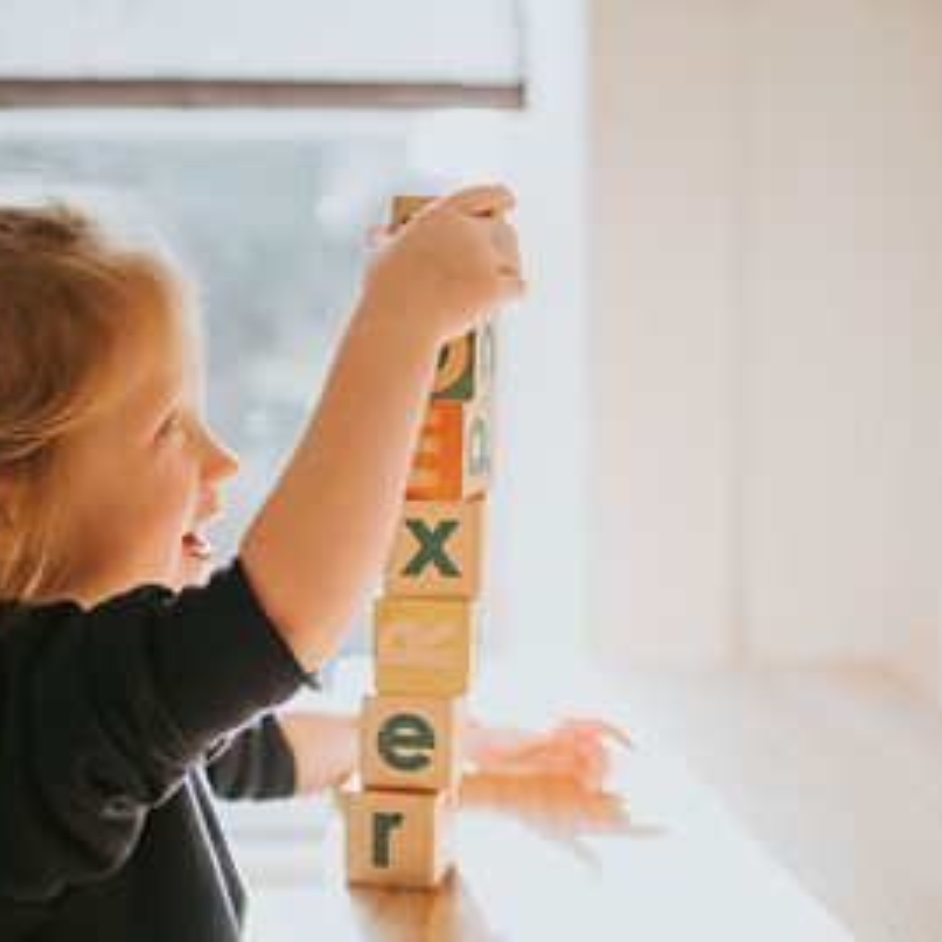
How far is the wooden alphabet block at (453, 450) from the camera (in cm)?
100.6
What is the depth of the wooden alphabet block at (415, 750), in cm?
101.6
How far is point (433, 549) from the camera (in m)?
1.010
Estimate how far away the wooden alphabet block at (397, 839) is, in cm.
101.3
